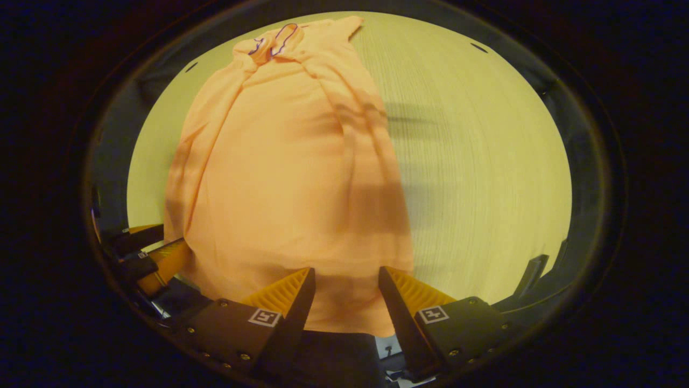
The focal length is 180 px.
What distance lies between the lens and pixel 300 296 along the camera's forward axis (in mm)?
91

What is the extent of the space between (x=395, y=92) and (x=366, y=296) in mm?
217

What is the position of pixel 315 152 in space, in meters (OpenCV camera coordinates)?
(-0.024, -0.042, 0.136)

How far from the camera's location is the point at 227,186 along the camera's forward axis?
0.14 metres

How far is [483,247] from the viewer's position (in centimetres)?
11.9

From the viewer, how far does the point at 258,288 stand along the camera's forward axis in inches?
5.31

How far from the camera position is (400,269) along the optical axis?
0.13 m

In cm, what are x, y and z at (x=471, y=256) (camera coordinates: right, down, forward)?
(11.6, 6.1, 12.0)

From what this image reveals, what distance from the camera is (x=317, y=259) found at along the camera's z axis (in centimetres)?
13.1

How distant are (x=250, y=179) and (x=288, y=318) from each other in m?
0.13

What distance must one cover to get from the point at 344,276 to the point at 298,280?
0.04 metres

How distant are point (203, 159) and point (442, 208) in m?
0.25

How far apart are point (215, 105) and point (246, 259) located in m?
0.22

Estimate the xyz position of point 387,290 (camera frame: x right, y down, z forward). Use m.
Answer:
(0.031, 0.077, 0.108)

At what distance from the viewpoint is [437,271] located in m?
0.12

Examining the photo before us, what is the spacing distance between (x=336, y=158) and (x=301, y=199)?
46mm

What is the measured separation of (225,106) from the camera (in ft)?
0.48

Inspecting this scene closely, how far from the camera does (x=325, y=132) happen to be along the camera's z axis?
13.6 cm
